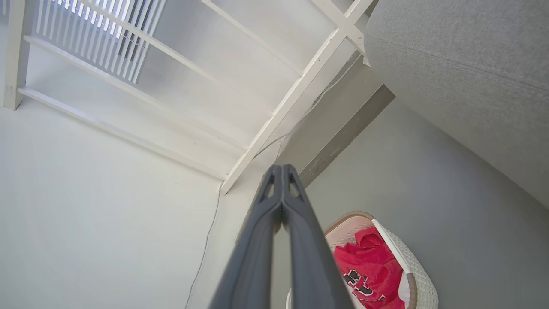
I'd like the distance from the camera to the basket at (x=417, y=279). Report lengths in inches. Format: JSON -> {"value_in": 12.9}
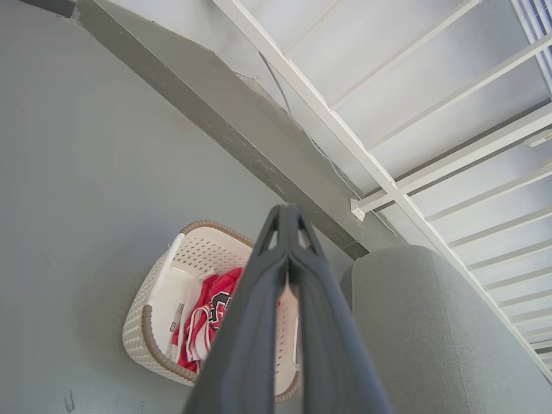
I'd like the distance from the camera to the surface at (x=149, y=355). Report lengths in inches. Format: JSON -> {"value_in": 13.6}
